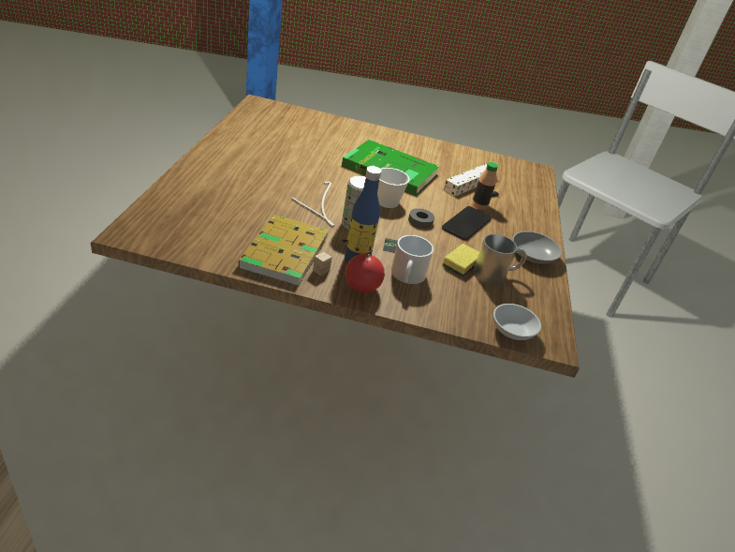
Length of the straight line joining the bowl @ [516, 321] and the mug @ [409, 263]? (in meters) It comes to 0.26 metres.
depth check: the mug @ [409, 263] beyond the spot at [502, 375]? No
what is distance of the bowl @ [516, 321] to the camera
(in meters) 1.26 metres from the camera.
Can you tell how far the block @ [322, 263] is from the camera? (in meters) Approximately 1.27 metres.
distance camera the book @ [284, 250]
(in meters) Maybe 1.30 metres.
depth from camera for the spot at [409, 166]
(in meters) Close to 1.71 metres.
What depth does the camera see the spot at [465, 176] at? (in meters) Depth: 1.70 metres.
